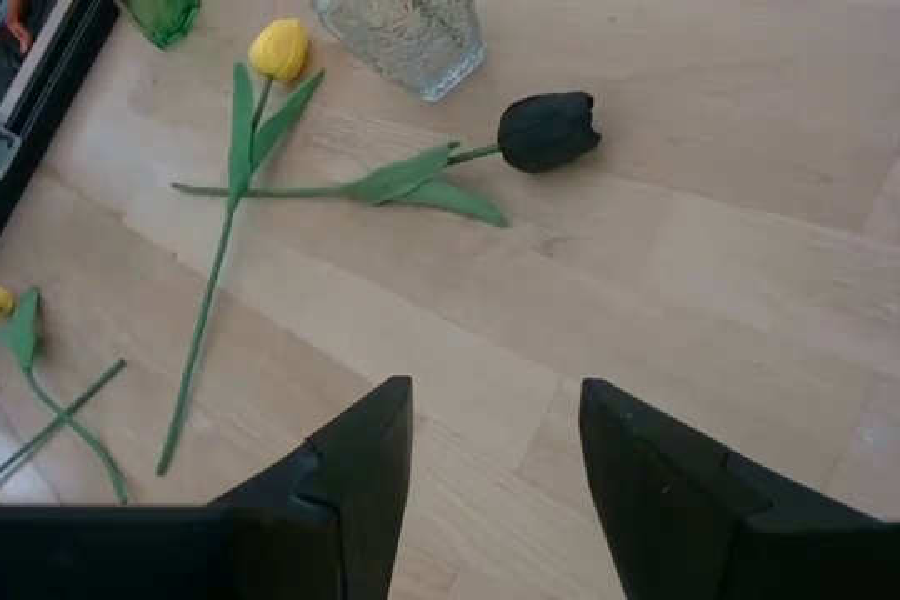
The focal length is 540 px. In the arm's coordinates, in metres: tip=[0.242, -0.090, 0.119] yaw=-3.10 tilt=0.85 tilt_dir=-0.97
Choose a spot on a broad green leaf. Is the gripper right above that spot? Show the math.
Broad green leaf: pixel (282, 122)
Going straight down, the gripper lands at: (641, 439)
Gap right in the picture ≈ -0.207 m
Gap up in the picture ≈ 0.216 m
Picture right, in the arm's axes = (cos(yaw), sin(yaw)) = (cos(-3.10), sin(-3.10)) = (-0.999, -0.042)
Picture up, in the arm's axes = (-sin(yaw), cos(yaw)) = (0.042, -0.999)
Move = gap right × picture right + gap up × picture up = -0.207 × (-0.999, -0.042) + 0.216 × (0.042, -0.999) = (0.216, -0.207) m
Target = tip + move = (0.242, -0.090) + (0.216, -0.207) = (0.458, -0.297) m
Distance to move = √(0.216² + (-0.207)²) = 0.299 m
Lined up (within 0.02 m)? 0.299 ≥ 0.02, so no
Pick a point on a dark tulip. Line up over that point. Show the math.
Dark tulip: pixel (549, 134)
Going straight down, the gripper lands at: (641, 439)
Gap right in the picture ≈ -0.021 m
Gap up in the picture ≈ 0.132 m
Picture right, in the arm's axes = (cos(yaw), sin(yaw)) = (cos(-3.10), sin(-3.10)) = (-0.999, -0.042)
Picture up, in the arm's axes = (-sin(yaw), cos(yaw)) = (0.042, -0.999)
Move = gap right × picture right + gap up × picture up = -0.021 × (-0.999, -0.042) + 0.132 × (0.042, -0.999) = (0.027, -0.131) m
Target = tip + move = (0.242, -0.090) + (0.027, -0.131) = (0.269, -0.221) m
Distance to move = √(0.027² + (-0.131)²) = 0.134 m
Already lined up (within 0.02 m)? 0.134 ≥ 0.02, so no
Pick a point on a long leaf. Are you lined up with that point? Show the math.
Long leaf: pixel (240, 80)
Going straight down, the gripper lands at: (641, 439)
Gap right in the picture ≈ -0.229 m
Gap up in the picture ≈ 0.244 m
Picture right, in the arm's axes = (cos(yaw), sin(yaw)) = (cos(-3.10), sin(-3.10)) = (-0.999, -0.042)
Picture up, in the arm's axes = (-sin(yaw), cos(yaw)) = (0.042, -0.999)
Move = gap right × picture right + gap up × picture up = -0.229 × (-0.999, -0.042) + 0.244 × (0.042, -0.999) = (0.239, -0.234) m
Target = tip + move = (0.242, -0.090) + (0.239, -0.234) = (0.481, -0.324) m
Distance to move = √(0.239² + (-0.234)²) = 0.334 m
Lined up (within 0.02 m)? 0.334 ≥ 0.02, so no
